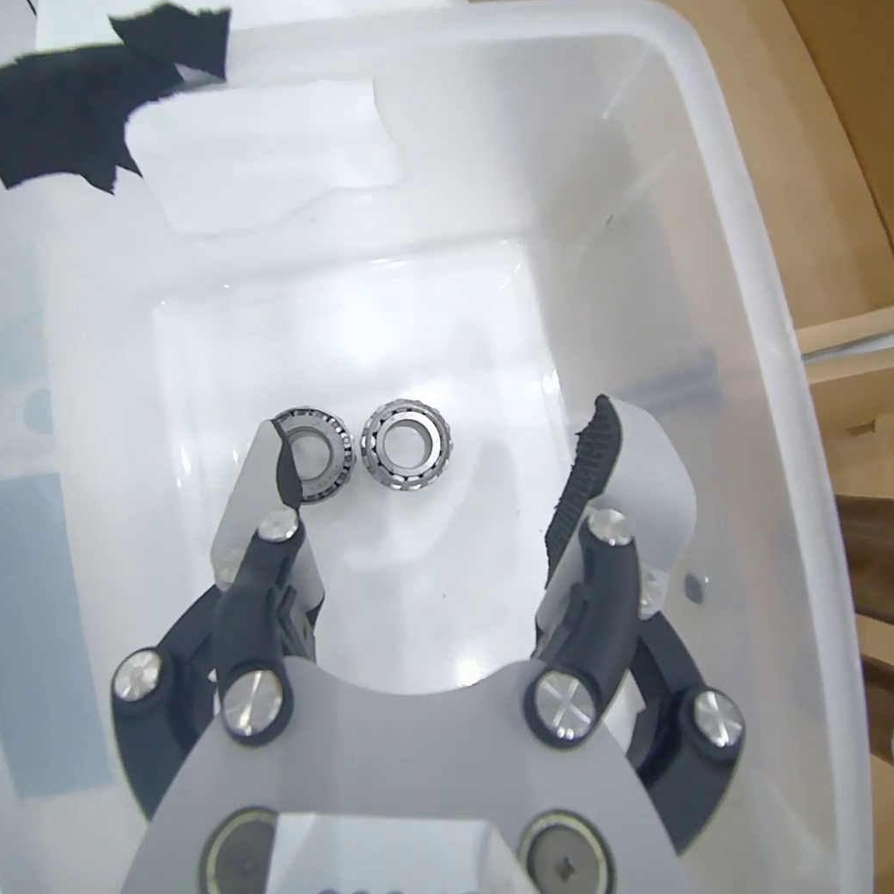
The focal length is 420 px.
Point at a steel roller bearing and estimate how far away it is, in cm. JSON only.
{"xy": [404, 440], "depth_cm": 17.5}
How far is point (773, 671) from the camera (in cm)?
10.2
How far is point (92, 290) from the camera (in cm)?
16.1
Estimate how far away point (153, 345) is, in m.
0.173
